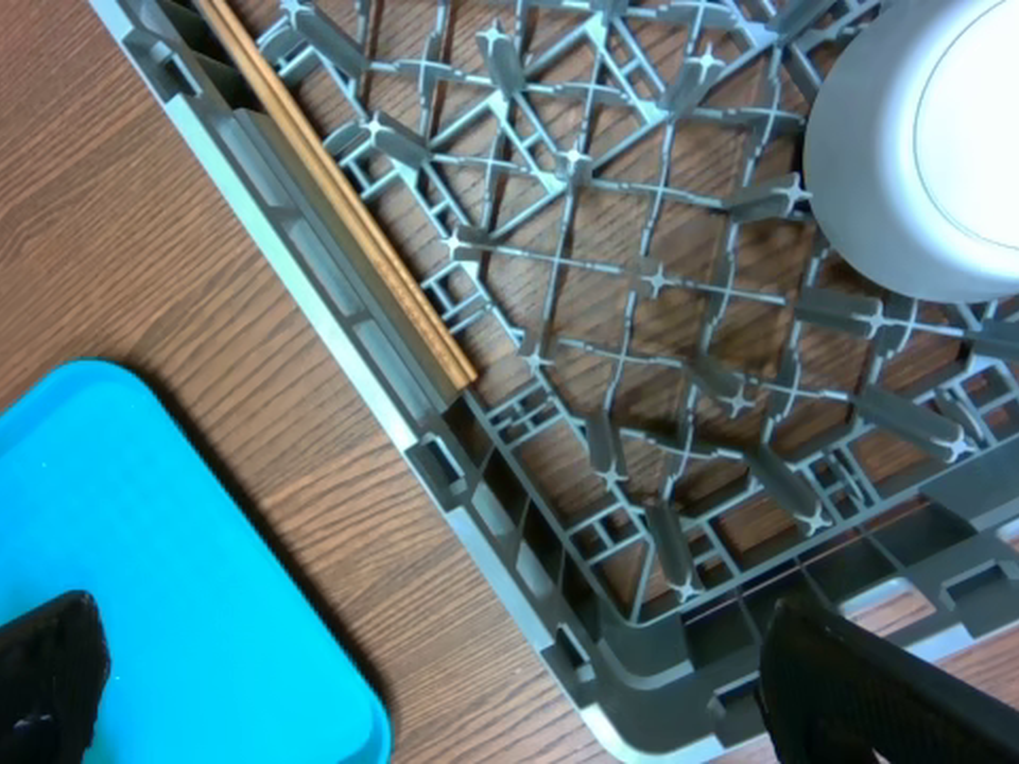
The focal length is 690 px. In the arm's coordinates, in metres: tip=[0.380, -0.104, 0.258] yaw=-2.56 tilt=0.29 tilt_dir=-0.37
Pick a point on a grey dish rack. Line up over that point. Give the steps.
Grey dish rack: pixel (907, 529)
Where the gripper would land: (524, 351)
Offset right in the image ≈ 0.173 m
Offset up in the image ≈ -0.070 m
Image right, in the arm's axes = (cos(yaw), sin(yaw)) = (cos(-2.56), sin(-2.56)) = (-0.836, -0.549)
Image up, in the arm's axes = (-sin(yaw), cos(yaw)) = (0.549, -0.836)
Move = offset right × image right + offset up × image up = 0.173 × (-0.836, -0.549) + (-0.070) × (0.549, -0.836) = (-0.183, -0.036) m
New position = tip + move = (0.380, -0.104) + (-0.183, -0.036) = (0.197, -0.140) m
Distance to move = √((-0.183)² + (-0.036)²) = 0.187 m
Already lined up (within 0.02 m)? 0.187 ≥ 0.02, so no
